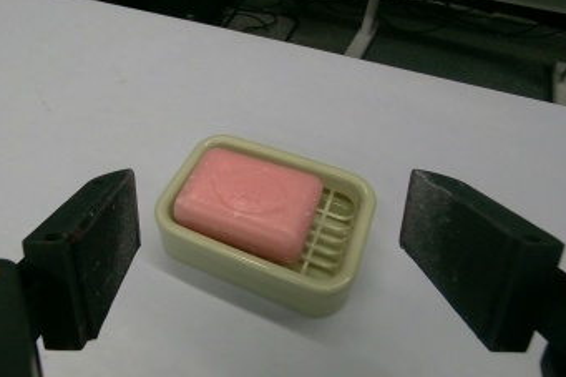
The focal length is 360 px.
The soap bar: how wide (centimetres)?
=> 7.4 centimetres
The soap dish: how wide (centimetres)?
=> 12.0 centimetres
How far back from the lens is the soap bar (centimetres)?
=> 20.2 centimetres
